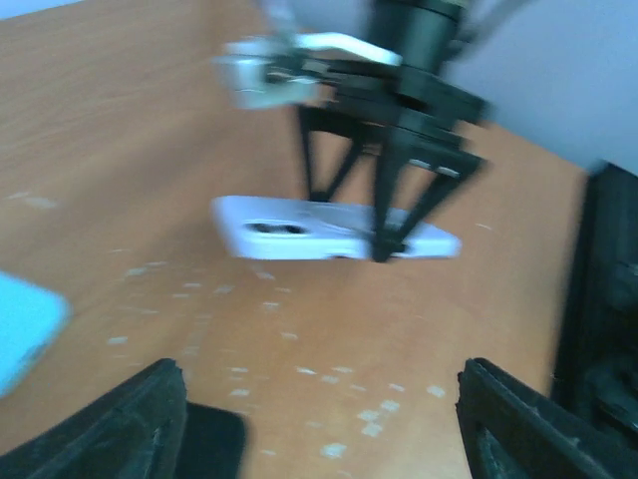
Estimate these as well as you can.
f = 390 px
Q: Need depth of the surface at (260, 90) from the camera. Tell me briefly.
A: The camera is separated from the surface at (260, 90) by 18.2 cm.
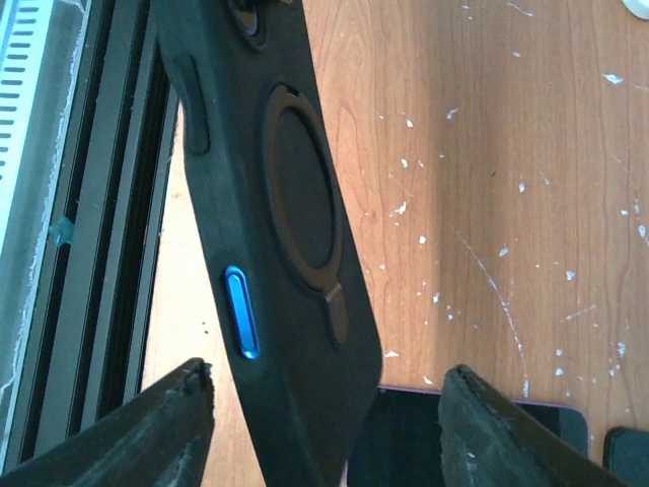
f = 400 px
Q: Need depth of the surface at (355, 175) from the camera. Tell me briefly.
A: The camera is separated from the surface at (355, 175) by 28.6 cm.
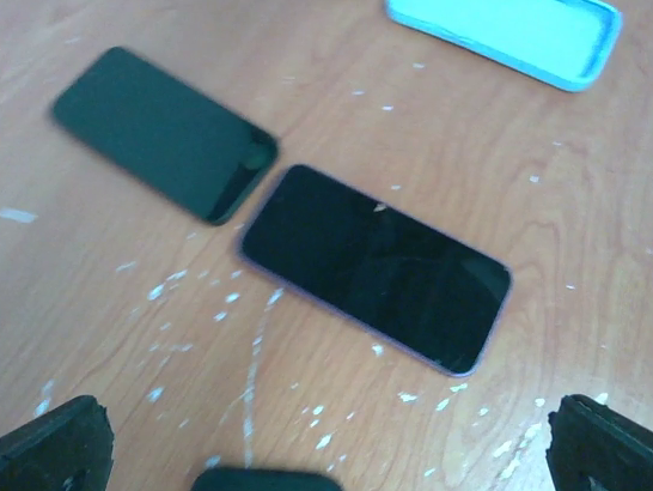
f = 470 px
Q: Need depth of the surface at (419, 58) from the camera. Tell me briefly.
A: The camera is separated from the surface at (419, 58) by 32.8 cm.
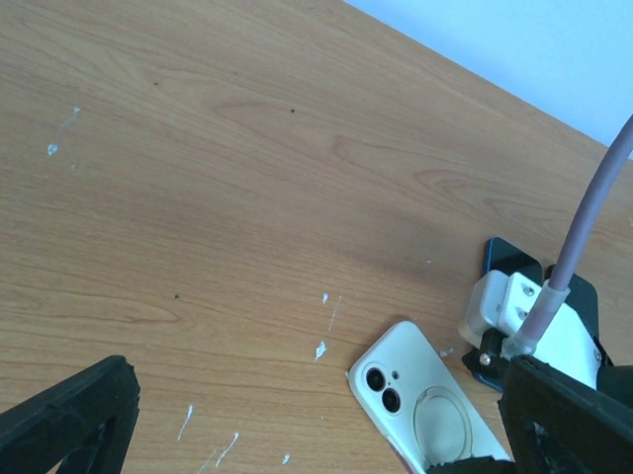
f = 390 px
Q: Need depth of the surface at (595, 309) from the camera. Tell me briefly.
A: The camera is separated from the surface at (595, 309) by 41.7 cm.
